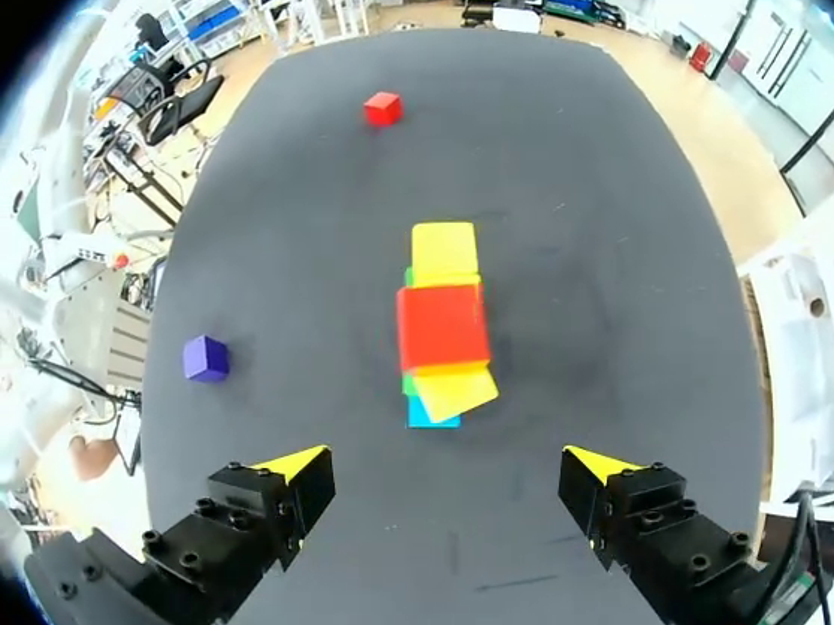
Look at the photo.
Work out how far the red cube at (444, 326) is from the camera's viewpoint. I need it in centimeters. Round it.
Maybe 11 cm.

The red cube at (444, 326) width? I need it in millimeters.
Maybe 30 mm.

